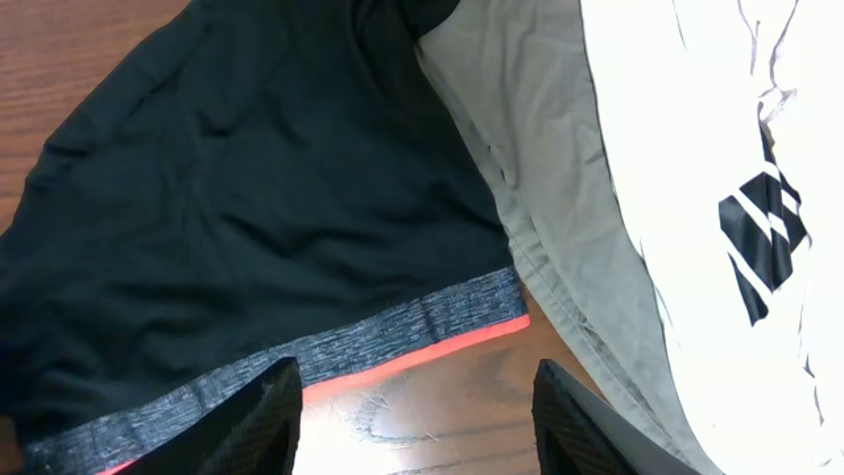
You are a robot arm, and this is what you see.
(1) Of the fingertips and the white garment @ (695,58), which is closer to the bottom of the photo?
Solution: The fingertips are closer to the bottom edge than the white garment @ (695,58).
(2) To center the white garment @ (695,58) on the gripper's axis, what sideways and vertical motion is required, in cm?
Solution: Move 20.9 cm right and 6.0 cm up.
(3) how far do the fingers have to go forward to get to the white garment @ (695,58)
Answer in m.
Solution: The white garment @ (695,58): 0.278 m.
